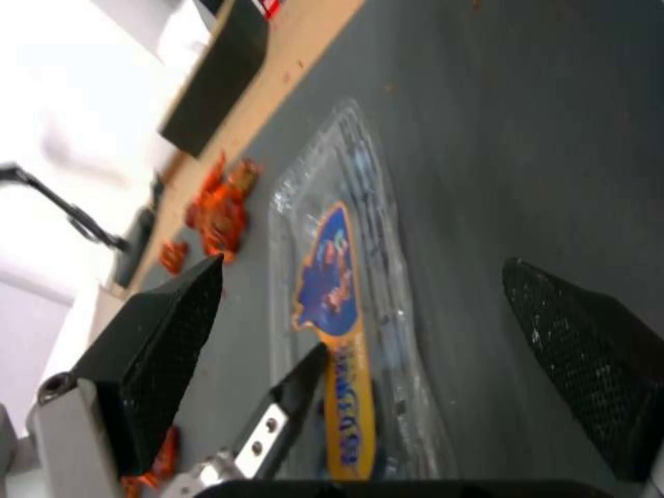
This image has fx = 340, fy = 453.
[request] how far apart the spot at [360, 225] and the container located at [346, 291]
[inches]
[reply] 1.6 inches
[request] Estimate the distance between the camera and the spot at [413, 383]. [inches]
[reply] 7.2 inches
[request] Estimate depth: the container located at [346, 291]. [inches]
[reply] 9.2 inches
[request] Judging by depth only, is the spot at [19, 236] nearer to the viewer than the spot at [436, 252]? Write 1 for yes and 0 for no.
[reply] 0
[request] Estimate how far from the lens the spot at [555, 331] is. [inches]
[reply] 3.7 inches
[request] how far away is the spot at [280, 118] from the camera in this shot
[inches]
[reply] 16.8 inches
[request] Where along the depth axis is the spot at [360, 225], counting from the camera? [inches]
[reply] 9.8 inches
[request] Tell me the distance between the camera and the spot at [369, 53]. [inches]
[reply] 12.8 inches
